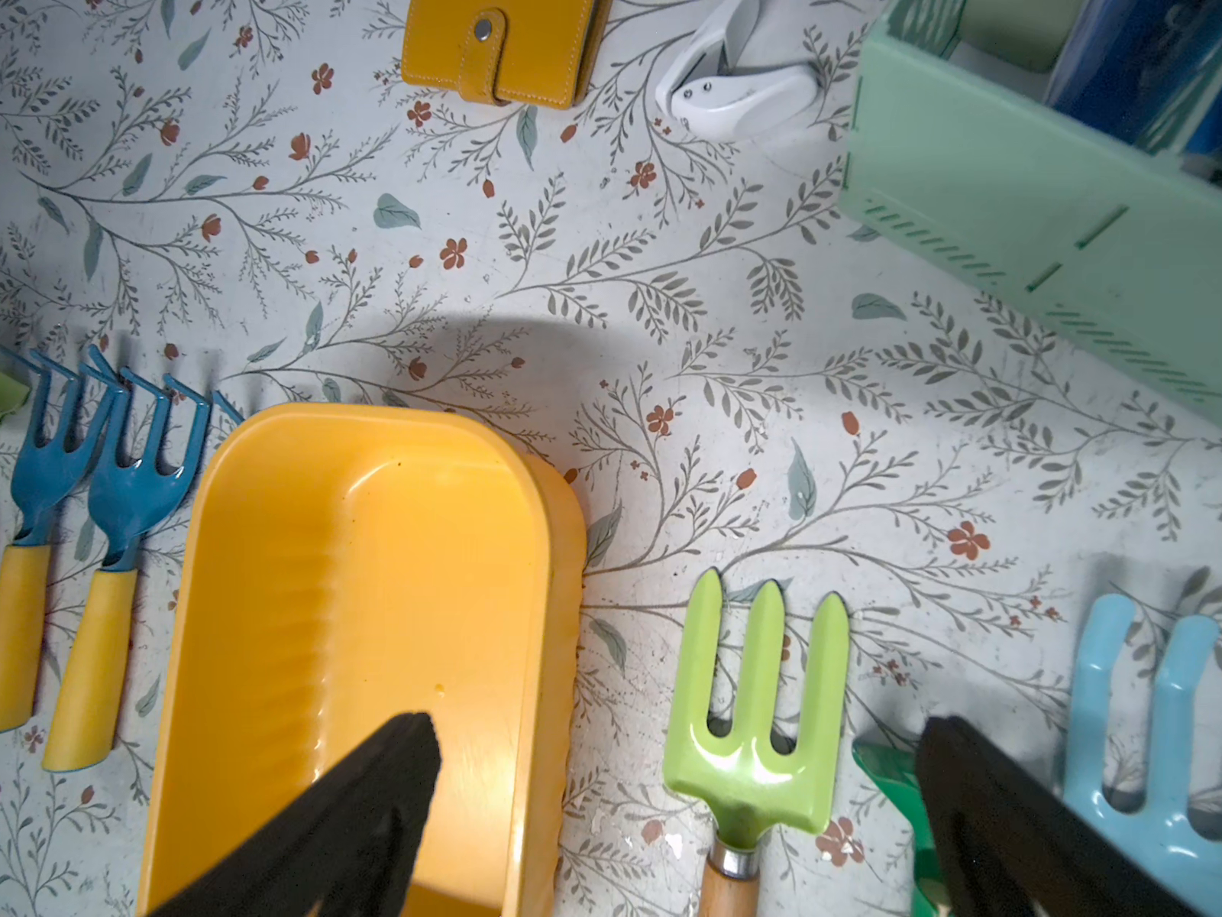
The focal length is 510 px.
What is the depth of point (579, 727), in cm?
24.3
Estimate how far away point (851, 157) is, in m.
0.198
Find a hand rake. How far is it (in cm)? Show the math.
Pixel: (763, 788)
Opposite edges: (667, 738), (837, 758)
Apparent span = √((837 - 667)² + (758 - 738)²) = 171 px
Actual span ≈ 7.2 cm
Depth = focal length × actual span / apparent span = 510 × 7.2 / 171 = 21.5 cm
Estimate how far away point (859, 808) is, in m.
0.214
